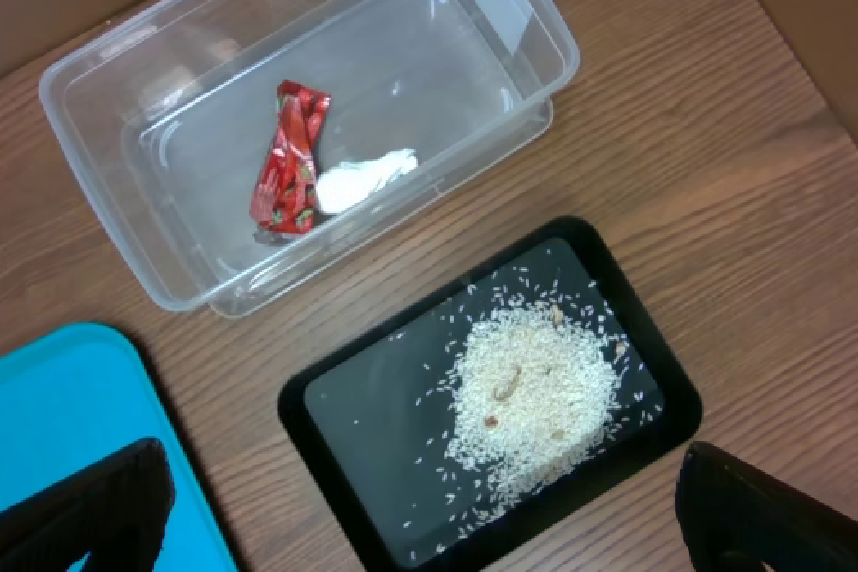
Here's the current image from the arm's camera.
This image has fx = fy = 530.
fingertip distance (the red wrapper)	33.7 centimeters
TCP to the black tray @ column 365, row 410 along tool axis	26.7 centimeters
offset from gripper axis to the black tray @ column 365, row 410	4.6 centimeters to the left / 20.2 centimeters down
